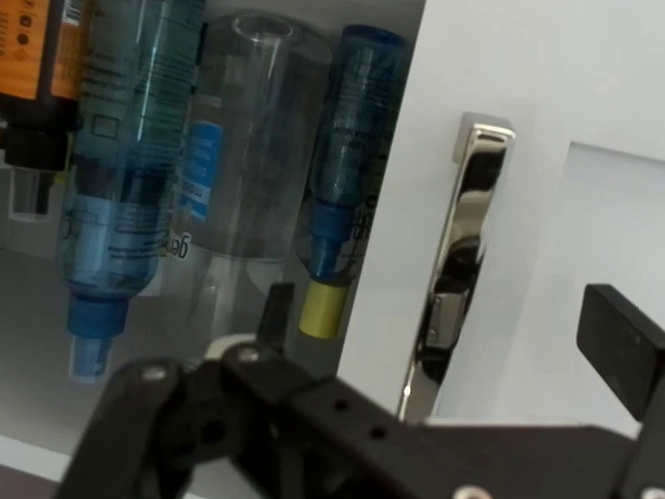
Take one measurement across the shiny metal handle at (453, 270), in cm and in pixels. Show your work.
True size ≈ 1.3 cm
Endpoints: (434, 265), (477, 276)
Size in pixels = sqrt((477 - 434)^2 + (276 - 265)^2) = 44 px
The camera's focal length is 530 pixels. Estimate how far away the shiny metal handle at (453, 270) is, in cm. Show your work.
Depth = focal length * true size / size in pixels = 530 * 1.3 / 44 = 15.7 cm
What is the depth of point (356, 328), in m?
0.188
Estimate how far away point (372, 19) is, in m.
0.236
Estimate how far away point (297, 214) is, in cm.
29.8
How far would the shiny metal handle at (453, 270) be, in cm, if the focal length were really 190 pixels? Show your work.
Depth = focal length * true size / size in pixels = 190 * 1.3 / 44 = 5.6 cm
